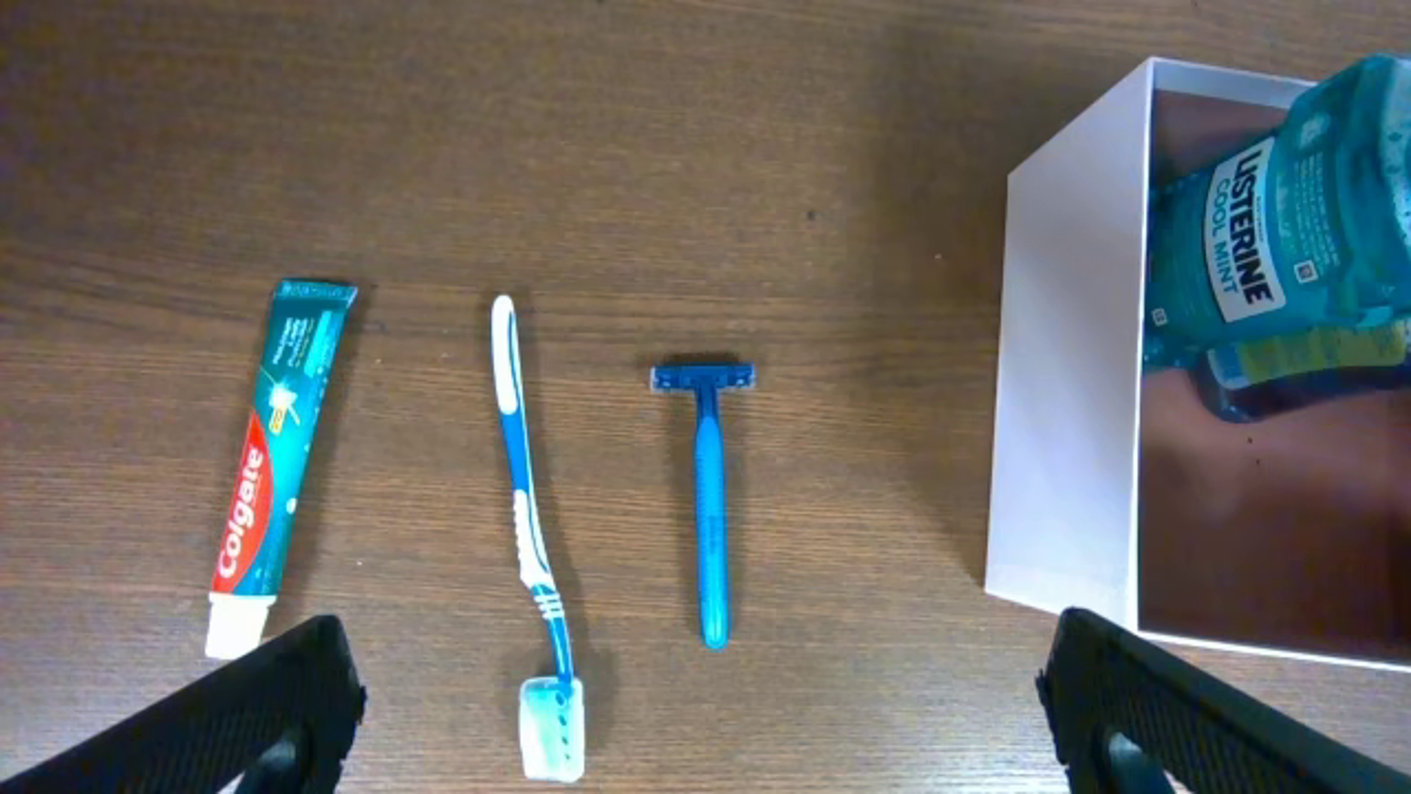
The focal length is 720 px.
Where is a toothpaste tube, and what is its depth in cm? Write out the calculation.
Pixel: (311, 305)
Endpoints: (219, 658), (317, 283)
Span in pixels = sqrt((317 - 219)**2 + (658 - 283)**2) = 388 px
Actual span ~ 14.5 cm
Depth = focal length * actual span / span in pixels = 720 * 14.5 / 388 = 26.9 cm
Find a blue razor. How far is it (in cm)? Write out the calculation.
Pixel: (702, 378)
Endpoints: (703, 365), (703, 638)
Span in pixels = 638 - 365 = 273 px
Actual span ~ 10.9 cm
Depth = focal length * actual span / span in pixels = 720 * 10.9 / 273 = 28.7 cm
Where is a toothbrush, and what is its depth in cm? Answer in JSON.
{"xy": [552, 695], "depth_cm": 27.3}
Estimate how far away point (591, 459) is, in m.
0.296
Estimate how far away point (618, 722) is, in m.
0.283
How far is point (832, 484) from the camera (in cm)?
30.3
